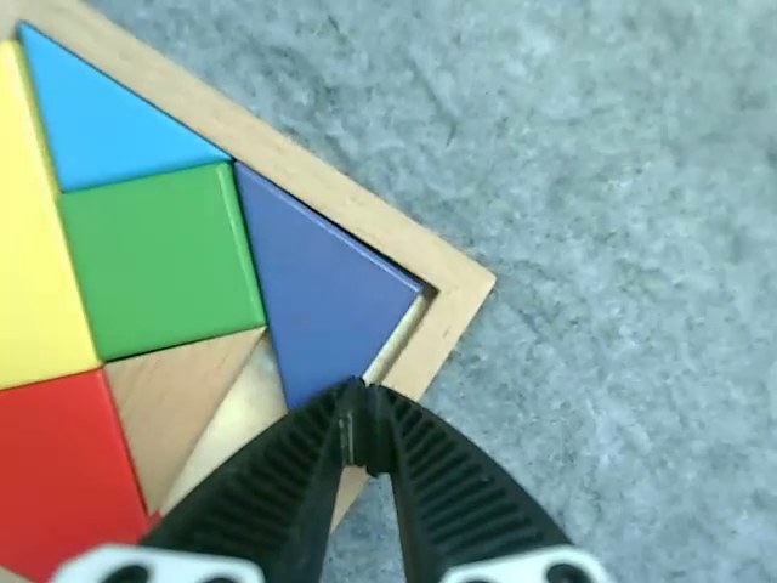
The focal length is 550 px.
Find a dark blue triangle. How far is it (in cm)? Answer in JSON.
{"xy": [321, 293], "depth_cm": 11.9}
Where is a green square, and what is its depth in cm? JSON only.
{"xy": [157, 261], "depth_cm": 11.7}
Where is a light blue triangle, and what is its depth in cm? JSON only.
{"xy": [102, 120], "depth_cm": 11.4}
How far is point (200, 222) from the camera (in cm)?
11.7
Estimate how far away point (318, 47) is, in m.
0.120
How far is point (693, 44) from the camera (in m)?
0.123
